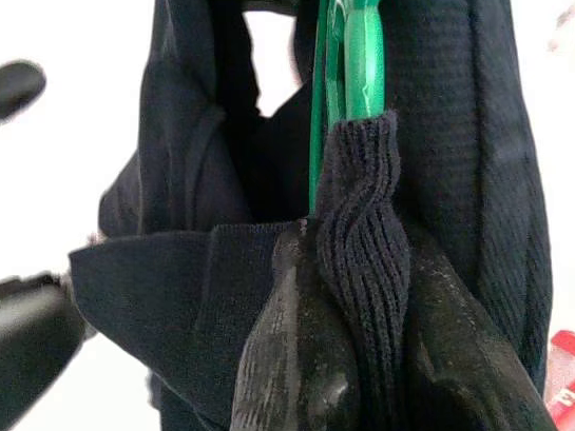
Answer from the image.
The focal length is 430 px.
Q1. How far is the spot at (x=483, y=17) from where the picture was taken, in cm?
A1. 8.0

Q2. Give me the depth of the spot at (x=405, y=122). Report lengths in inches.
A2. 3.2

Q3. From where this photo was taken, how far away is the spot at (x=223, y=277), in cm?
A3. 12.0

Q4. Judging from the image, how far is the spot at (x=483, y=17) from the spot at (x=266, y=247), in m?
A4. 0.070

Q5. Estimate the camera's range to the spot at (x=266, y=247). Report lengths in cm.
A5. 11.0

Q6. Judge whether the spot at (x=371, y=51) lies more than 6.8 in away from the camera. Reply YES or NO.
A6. NO.

